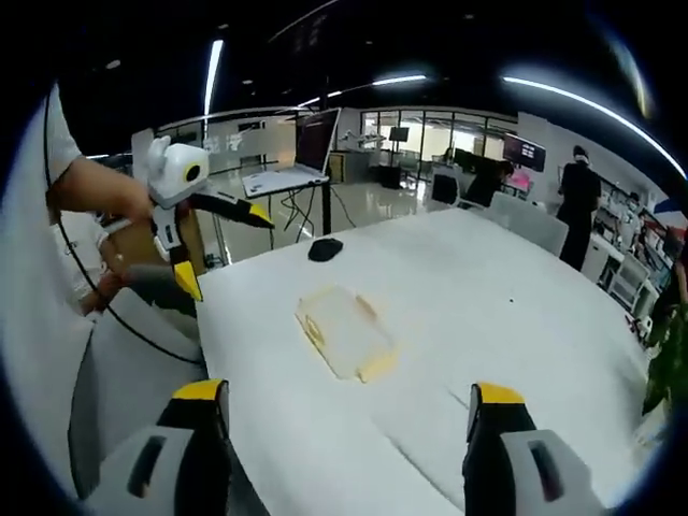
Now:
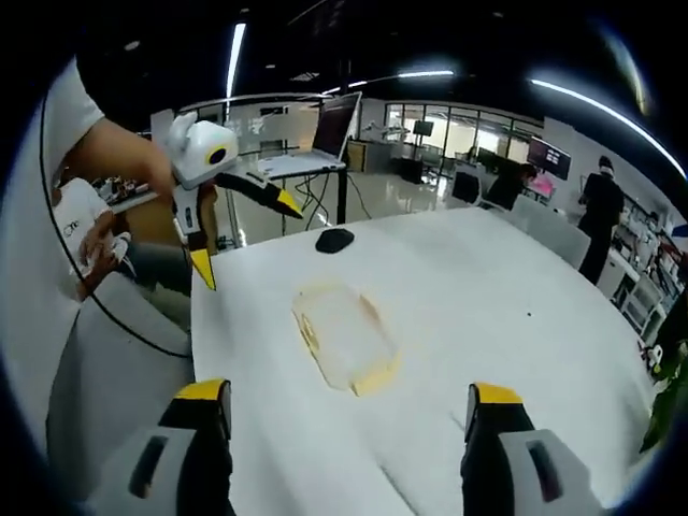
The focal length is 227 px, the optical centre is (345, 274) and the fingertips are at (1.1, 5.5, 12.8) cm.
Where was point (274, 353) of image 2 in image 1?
[283, 352]
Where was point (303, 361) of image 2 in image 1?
[310, 357]
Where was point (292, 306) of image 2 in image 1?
[296, 311]
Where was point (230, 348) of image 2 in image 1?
[241, 351]
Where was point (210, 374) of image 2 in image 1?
[217, 376]
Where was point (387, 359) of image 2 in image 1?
[387, 351]
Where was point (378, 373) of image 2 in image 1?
[380, 362]
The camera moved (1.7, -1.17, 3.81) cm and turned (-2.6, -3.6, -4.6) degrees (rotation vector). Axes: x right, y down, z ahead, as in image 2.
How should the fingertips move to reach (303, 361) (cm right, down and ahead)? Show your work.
In image 1: (310, 357)
Lens distortion: small
With the camera's turn undone = (310, 357) rotated by (2.6, 3.6, 4.6) degrees = (319, 342)
Parallax in y = 342 - 361 = -19 px
Pixels from centre = 342 - 274 = 68 px
Depth = (focal length * move down - pixels from centre * move ahead) / parallax = (227 * (-1.17) - 68 * 3.81) / (-19) = (-265.59 - 259.08) / (-19) = -524.67 / (-19) = 27.6 cm
Right of the camera: about -5.4 cm
Down from the camera: about 11.4 cm
Offset = (right, down, depth) - fingertips = (-5.4, 11.4, 27.6) - (1.1, 5.5, 12.8) = (-6.5, 5.9, 14.8) cm
Between the fingers? no
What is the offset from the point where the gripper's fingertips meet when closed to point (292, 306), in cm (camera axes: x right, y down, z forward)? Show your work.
In image 1: (296, 311)
Lens distortion: too large to triangulate
Depth: about 36.3 cm
Right of the camera: about -8.6 cm
Down from the camera: about 5.4 cm
Offset = (right, down, depth) - fingertips = (-8.6, 5.4, 36.3) - (1.1, 5.5, 12.8) = (-9.7, -0.1, 23.5) cm
Between the fingers? no
